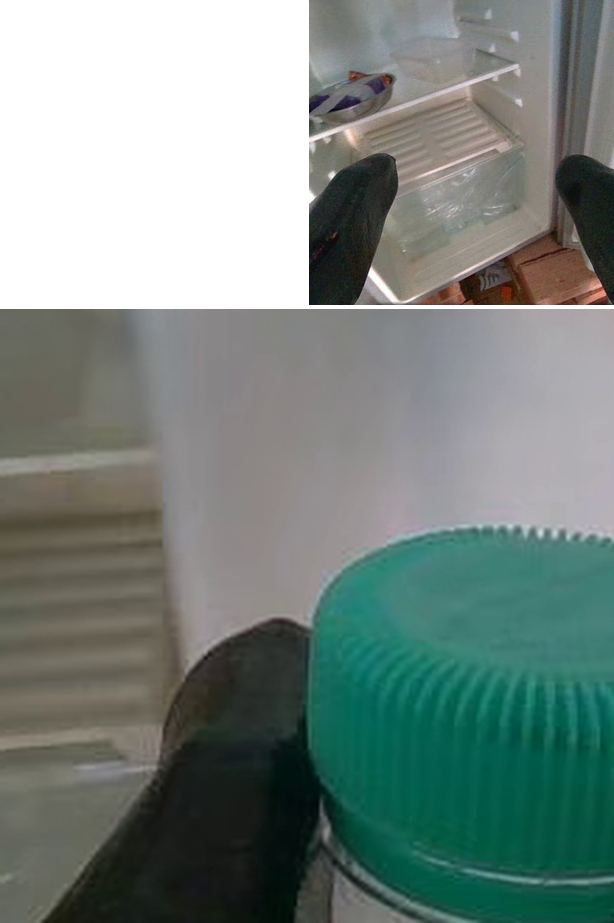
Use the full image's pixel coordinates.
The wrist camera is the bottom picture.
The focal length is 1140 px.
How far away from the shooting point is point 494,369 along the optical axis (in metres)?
0.27

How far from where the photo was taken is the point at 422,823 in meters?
0.07

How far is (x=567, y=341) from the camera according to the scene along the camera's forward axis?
0.26 m

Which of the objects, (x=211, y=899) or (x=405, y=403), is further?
(x=405, y=403)

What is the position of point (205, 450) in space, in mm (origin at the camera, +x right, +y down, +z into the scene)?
(-24, -39, 274)

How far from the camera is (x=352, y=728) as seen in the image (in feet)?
0.23

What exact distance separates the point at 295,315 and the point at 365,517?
63 mm

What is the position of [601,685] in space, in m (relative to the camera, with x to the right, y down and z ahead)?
(0.017, 0.004, 0.064)

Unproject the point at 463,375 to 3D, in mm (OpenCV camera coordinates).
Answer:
(39, -60, 278)

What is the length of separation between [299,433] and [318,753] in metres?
0.23

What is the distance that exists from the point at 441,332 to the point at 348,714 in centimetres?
22.1

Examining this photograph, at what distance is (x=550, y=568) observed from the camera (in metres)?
0.08

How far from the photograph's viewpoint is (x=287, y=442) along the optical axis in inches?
11.45

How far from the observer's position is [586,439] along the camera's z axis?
0.871 ft

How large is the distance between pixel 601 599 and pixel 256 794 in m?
0.03

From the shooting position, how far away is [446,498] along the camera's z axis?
0.988 ft

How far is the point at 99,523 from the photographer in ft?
2.51

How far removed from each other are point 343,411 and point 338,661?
0.764ft
